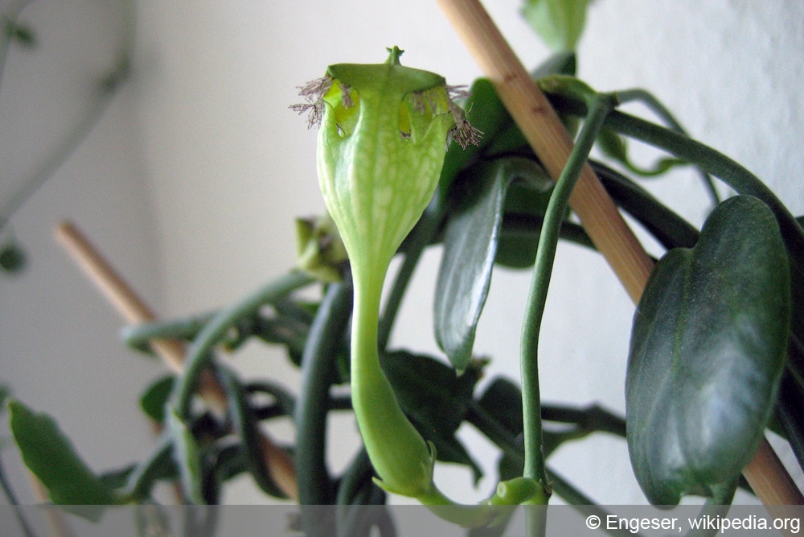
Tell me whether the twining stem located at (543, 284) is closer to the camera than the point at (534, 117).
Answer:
yes
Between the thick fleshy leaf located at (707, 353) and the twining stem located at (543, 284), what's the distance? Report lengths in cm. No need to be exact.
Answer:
approx. 3 centimeters
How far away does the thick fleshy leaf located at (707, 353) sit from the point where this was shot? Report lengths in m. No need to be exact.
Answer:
approx. 0.13 meters
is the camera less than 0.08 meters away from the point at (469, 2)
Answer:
no
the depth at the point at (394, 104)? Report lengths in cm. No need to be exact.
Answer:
approx. 14 centimeters
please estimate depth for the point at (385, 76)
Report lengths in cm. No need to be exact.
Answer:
approx. 14 centimeters
